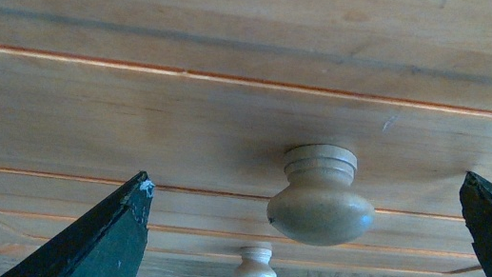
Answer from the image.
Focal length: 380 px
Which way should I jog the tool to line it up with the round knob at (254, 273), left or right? left
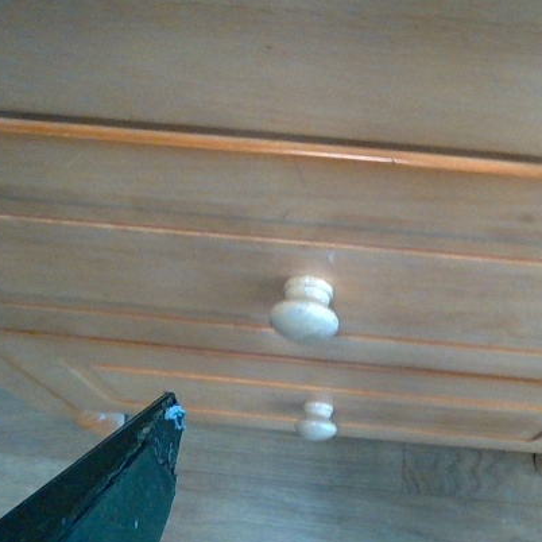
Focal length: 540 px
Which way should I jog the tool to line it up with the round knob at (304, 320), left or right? left
